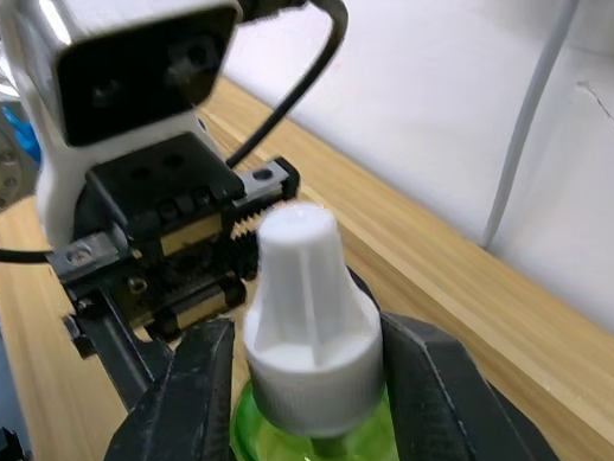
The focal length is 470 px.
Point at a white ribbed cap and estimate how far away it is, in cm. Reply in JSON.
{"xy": [312, 337], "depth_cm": 8.1}
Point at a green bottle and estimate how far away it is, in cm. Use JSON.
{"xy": [312, 441], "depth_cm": 9.5}
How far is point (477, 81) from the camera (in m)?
0.270
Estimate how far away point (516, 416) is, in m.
0.064
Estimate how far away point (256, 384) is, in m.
0.089
